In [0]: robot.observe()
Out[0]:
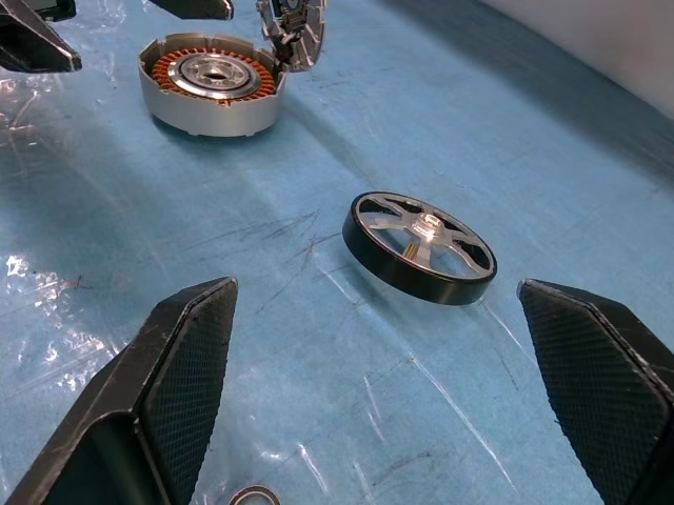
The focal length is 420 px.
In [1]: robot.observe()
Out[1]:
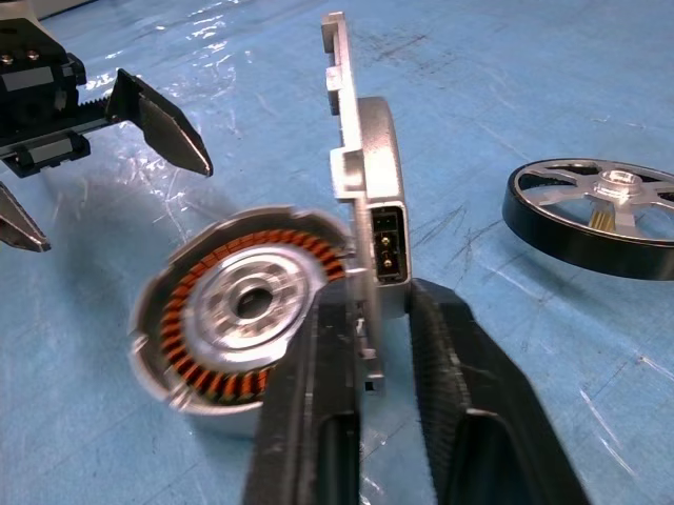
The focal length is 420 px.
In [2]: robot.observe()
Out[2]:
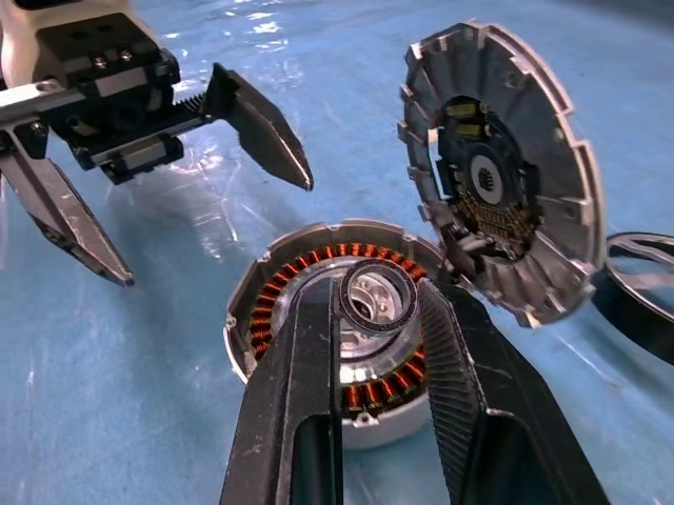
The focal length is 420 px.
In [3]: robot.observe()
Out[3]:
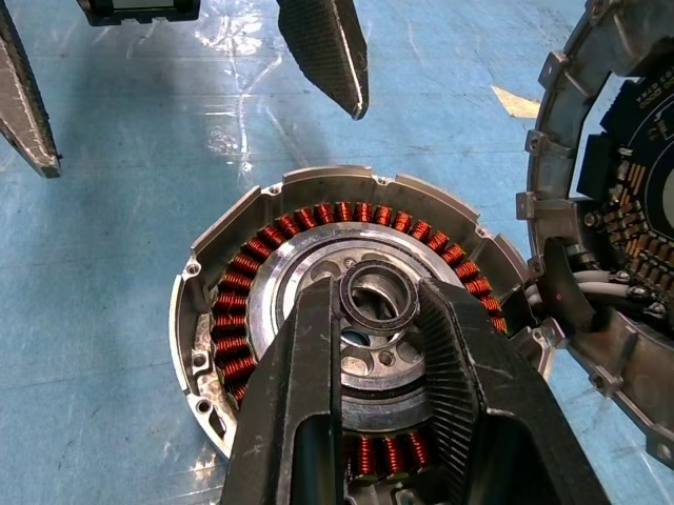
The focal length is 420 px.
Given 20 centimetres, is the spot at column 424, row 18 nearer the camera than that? No.
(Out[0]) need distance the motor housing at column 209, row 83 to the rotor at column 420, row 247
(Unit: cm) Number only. 18.0
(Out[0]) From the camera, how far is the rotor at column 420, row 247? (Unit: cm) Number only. 20.4
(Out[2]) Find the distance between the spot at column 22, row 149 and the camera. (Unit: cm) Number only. 14.7
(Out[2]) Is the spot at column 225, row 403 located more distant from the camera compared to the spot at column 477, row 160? Yes.
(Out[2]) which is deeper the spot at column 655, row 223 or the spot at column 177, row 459 spot at column 655, row 223
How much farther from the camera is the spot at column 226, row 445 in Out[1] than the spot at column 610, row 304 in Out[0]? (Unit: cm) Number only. 7.9
